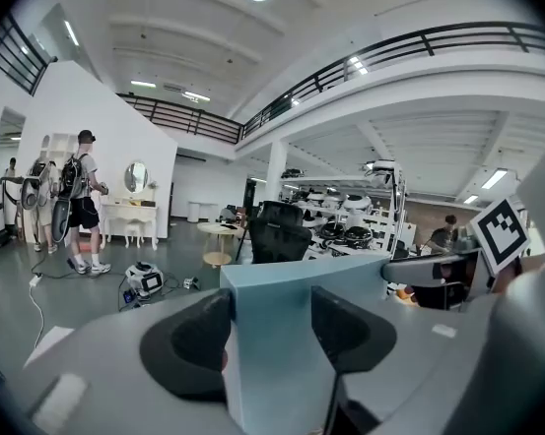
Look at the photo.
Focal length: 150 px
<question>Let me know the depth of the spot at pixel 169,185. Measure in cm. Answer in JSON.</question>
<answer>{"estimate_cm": 252.0}</answer>
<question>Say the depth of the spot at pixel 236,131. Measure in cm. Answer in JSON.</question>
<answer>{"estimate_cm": 462.5}</answer>
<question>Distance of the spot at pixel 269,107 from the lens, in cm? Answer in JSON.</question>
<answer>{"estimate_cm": 349.2}</answer>
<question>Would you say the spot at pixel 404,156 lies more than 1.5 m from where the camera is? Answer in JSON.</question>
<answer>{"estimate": true}</answer>
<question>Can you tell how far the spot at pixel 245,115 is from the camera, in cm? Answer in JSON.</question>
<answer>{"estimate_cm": 609.3}</answer>
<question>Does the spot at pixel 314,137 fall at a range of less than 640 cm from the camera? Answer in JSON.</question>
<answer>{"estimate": true}</answer>
